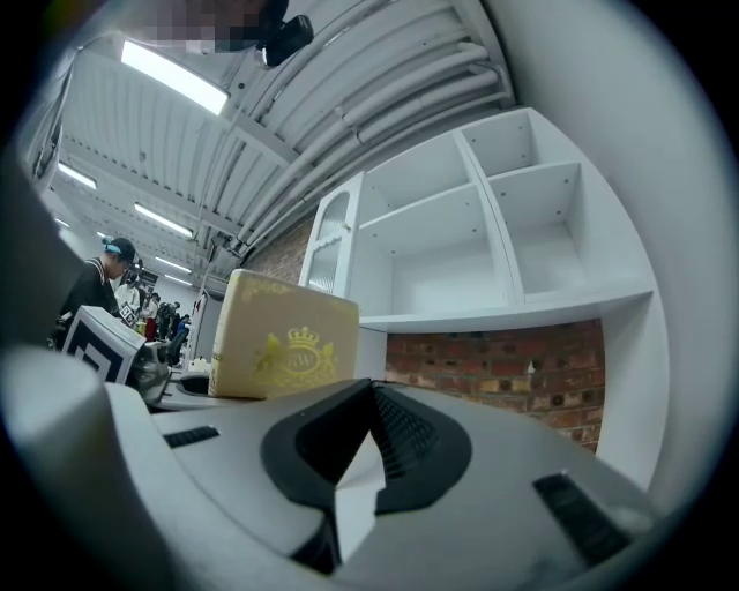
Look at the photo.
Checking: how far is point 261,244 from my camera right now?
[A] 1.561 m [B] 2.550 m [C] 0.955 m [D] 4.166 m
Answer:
B
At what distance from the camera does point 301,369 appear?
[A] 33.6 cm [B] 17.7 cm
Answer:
B
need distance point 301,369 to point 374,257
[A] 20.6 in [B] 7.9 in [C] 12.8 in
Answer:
A
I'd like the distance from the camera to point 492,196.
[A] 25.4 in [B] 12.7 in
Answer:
B
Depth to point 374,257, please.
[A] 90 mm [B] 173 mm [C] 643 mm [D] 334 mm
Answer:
C
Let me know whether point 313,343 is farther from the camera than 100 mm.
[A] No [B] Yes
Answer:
B
